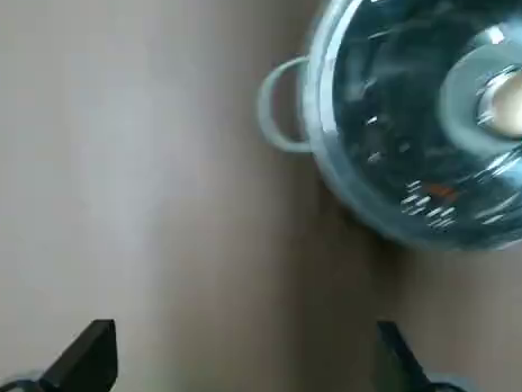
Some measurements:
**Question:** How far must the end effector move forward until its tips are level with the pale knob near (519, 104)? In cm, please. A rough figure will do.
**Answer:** 10

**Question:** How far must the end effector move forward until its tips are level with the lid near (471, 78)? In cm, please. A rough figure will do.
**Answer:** 12

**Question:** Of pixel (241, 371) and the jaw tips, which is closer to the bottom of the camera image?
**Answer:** pixel (241, 371)

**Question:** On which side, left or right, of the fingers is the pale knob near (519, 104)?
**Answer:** right

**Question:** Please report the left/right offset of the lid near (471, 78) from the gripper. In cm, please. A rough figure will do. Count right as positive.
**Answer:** 13

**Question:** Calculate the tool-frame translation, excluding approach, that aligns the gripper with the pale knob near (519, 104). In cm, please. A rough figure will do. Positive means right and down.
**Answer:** (15, -8)

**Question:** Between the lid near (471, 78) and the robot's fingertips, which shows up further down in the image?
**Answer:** the robot's fingertips

